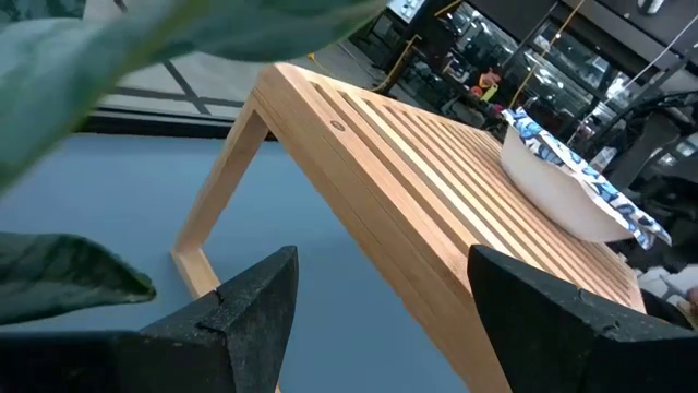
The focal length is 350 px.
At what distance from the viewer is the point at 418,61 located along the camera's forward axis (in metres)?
3.626

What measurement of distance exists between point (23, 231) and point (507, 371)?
0.954 feet

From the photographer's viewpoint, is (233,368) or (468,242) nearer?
(233,368)

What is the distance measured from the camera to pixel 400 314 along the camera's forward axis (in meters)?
0.393

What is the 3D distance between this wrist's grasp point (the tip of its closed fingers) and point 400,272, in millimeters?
49

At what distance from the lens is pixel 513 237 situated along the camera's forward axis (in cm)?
21.1

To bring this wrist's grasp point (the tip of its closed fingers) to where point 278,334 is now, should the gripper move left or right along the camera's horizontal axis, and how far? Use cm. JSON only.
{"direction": "left", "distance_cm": 2.8}

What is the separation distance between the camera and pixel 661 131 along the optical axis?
2.089 ft

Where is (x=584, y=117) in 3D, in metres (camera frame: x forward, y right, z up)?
(3.449, 2.283, 0.820)

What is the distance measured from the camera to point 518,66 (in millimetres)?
3515

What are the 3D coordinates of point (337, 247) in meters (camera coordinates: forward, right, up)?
(0.416, -0.017, -0.055)

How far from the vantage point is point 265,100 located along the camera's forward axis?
19.4 centimetres

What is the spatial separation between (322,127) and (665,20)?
4998 mm

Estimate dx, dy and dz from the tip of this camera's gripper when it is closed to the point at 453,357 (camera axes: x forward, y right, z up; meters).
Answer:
(0.035, 0.031, -0.045)

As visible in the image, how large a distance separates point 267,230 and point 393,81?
358.9 cm

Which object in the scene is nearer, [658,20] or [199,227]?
[199,227]

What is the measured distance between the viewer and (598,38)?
141.62 inches

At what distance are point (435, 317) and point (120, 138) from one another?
34.4 centimetres

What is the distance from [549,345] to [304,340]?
0.253 m

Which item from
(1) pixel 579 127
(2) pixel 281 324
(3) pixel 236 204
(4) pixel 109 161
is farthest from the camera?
(1) pixel 579 127

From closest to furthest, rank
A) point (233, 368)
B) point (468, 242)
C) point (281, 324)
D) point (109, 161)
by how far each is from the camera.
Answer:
point (233, 368), point (281, 324), point (468, 242), point (109, 161)

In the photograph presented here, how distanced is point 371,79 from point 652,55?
2.909m

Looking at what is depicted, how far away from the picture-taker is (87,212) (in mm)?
264

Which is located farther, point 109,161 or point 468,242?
point 109,161

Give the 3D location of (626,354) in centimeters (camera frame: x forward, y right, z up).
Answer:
(5.3, 4.1, -2.3)

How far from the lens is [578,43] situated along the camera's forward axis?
347.6 centimetres

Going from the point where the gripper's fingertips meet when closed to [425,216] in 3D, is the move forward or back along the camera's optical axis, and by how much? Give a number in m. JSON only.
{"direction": "forward", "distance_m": 0.057}
